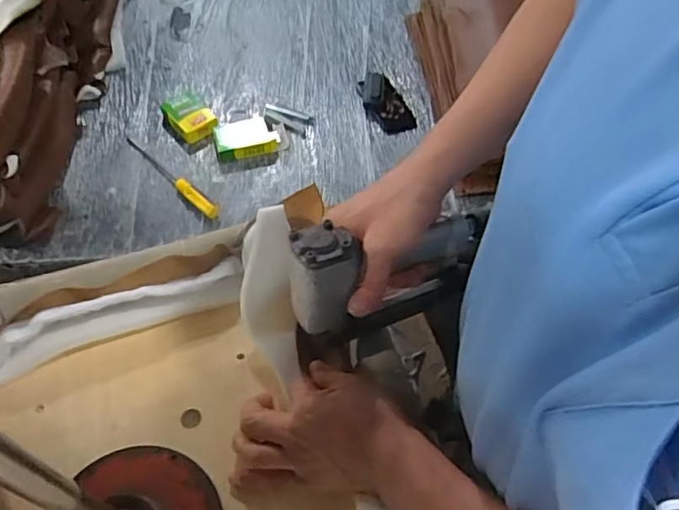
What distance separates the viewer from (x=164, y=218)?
3.511 feet

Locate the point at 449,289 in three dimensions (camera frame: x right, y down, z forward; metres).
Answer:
(0.109, 0.034, 0.565)

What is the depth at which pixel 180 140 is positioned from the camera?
3.863ft

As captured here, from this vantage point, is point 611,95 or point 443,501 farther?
point 443,501

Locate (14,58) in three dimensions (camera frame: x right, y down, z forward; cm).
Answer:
(-57.4, -34.7, 99.2)

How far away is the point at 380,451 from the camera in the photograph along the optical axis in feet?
1.415

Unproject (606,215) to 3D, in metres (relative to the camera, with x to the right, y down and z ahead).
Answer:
(0.114, -0.017, 0.243)

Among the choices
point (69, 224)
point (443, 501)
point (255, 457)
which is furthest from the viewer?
point (69, 224)

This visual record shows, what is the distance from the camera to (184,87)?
49.43 inches

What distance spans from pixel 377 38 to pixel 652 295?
1.289 m

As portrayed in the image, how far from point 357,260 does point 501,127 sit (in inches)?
6.14

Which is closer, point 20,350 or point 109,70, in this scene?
point 20,350

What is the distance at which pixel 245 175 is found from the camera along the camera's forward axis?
3.742 feet

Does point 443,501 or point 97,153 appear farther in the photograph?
point 97,153

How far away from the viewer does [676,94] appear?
0.220 m

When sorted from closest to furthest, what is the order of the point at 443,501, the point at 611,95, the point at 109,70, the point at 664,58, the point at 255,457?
1. the point at 664,58
2. the point at 611,95
3. the point at 443,501
4. the point at 255,457
5. the point at 109,70

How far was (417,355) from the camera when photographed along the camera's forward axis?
61.3 cm

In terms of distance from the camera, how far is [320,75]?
131.9 centimetres

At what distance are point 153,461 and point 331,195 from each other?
2.349ft

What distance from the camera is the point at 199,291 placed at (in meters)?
0.587

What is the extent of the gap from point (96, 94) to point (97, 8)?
0.235 meters

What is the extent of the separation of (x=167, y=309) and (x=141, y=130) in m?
0.756

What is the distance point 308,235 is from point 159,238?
2.183 ft
